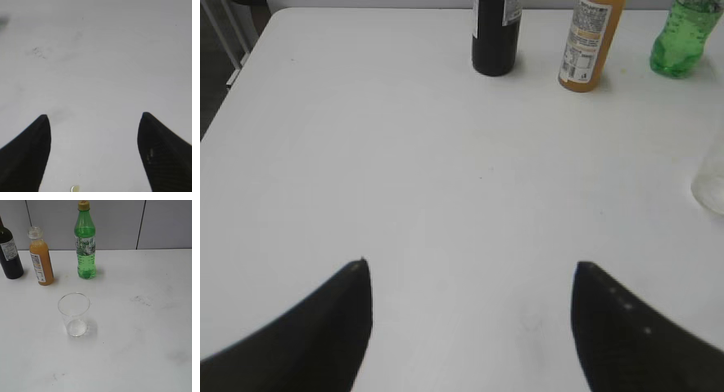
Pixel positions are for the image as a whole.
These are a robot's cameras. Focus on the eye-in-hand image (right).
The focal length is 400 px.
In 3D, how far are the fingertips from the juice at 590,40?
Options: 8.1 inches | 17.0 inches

17.0 inches

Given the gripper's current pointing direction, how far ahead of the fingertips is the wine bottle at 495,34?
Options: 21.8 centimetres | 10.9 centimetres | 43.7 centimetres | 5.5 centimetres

43.7 centimetres

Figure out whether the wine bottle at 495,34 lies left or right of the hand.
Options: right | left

right

